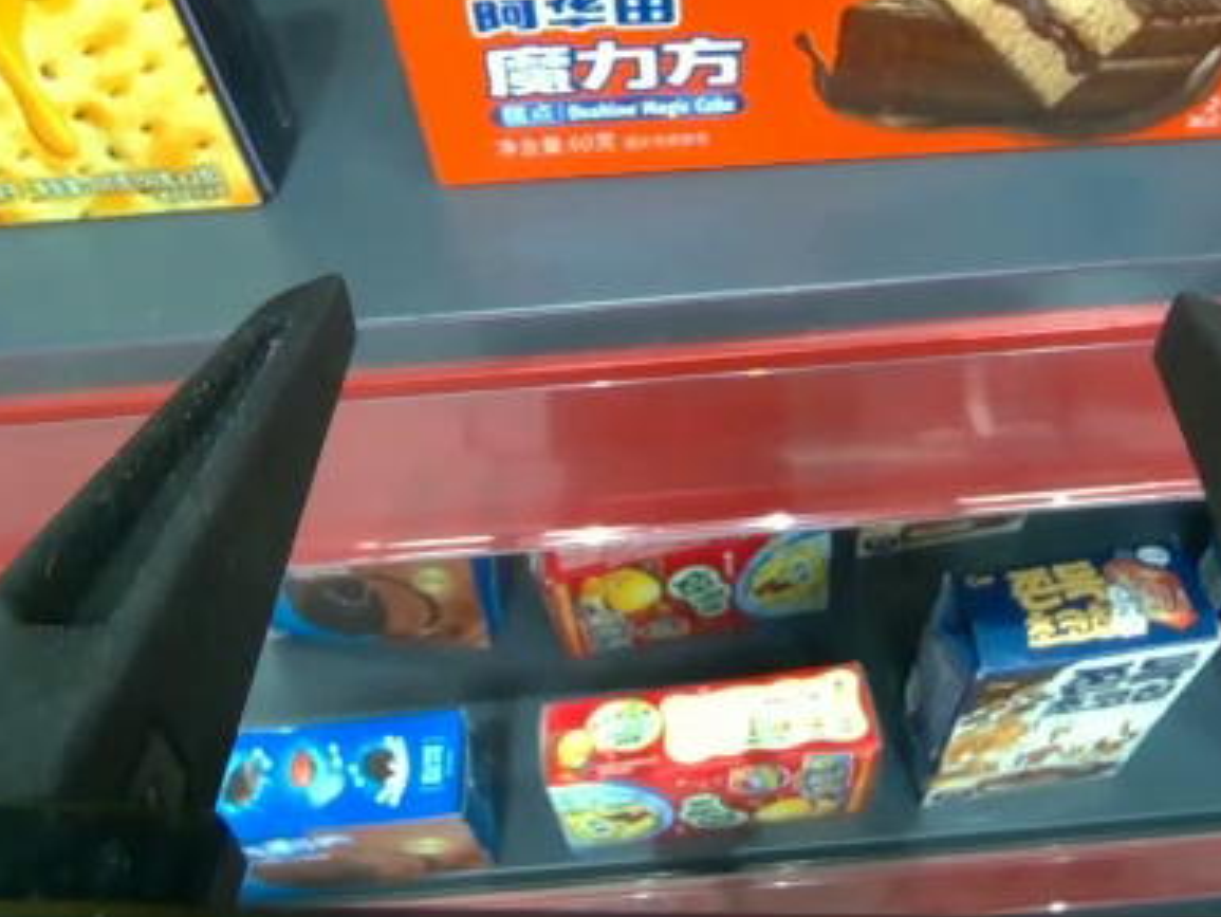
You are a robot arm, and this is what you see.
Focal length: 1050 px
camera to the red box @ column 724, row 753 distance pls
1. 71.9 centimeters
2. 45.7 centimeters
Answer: 2
